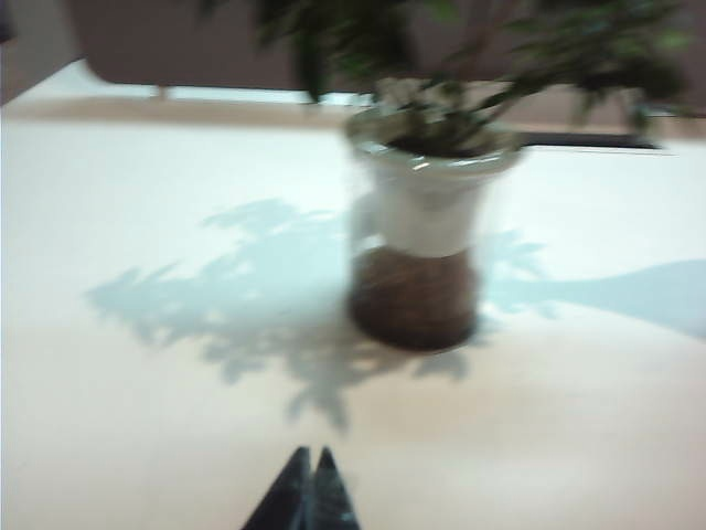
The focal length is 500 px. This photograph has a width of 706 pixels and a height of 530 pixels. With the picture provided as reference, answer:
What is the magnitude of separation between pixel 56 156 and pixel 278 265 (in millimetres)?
342

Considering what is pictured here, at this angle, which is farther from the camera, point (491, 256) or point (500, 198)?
point (500, 198)

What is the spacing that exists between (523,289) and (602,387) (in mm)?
104

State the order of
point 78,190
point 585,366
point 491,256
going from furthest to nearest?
1. point 78,190
2. point 491,256
3. point 585,366

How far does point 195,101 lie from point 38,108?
0.211 m

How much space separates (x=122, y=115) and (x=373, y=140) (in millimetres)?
544

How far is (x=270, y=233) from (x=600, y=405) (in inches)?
11.76

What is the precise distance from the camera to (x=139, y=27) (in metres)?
0.702

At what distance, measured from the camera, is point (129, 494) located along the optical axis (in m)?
0.253

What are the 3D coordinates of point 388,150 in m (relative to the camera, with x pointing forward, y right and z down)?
(0.278, 0.015, -0.064)

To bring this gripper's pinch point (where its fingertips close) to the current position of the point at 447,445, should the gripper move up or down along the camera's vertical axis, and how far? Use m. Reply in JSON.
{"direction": "down", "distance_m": 0.063}

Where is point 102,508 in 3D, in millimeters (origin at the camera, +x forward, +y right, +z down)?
(246, -127, 118)

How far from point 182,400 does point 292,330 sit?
0.086 metres

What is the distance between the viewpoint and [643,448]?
0.944 ft

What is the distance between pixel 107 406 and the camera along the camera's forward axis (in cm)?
29.5

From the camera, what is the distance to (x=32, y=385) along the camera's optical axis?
30.5cm

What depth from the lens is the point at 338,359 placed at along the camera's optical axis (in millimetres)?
334

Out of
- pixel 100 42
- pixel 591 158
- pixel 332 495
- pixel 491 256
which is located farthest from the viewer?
pixel 100 42

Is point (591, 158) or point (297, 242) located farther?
point (591, 158)

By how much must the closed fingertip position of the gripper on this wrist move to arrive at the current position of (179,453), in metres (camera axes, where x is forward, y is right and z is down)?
(0.177, -0.090, 0.063)

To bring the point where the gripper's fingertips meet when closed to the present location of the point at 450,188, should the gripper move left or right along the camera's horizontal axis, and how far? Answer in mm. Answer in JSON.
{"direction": "right", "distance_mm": 58}

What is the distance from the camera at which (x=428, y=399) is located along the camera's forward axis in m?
0.309

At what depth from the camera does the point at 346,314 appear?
371 mm

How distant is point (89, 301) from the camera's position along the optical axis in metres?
0.371

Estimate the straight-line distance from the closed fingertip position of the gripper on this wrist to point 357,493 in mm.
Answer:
181

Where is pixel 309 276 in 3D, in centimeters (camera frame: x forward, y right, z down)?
(40.7, -4.3, 0.8)

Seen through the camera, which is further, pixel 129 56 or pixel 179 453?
pixel 129 56
